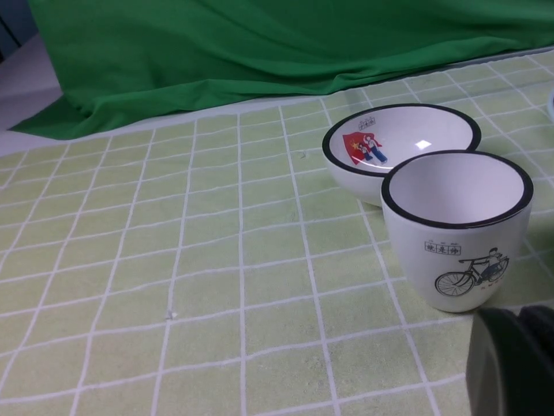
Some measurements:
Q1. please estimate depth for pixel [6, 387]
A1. approximately 31.9 centimeters

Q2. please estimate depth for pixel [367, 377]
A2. approximately 27.4 centimeters

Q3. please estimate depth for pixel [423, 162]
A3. approximately 29.8 centimeters

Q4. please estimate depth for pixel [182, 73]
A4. approximately 63.5 centimeters

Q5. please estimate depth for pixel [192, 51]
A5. approximately 61.9 centimeters

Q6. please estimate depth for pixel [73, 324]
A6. approximately 35.4 centimeters

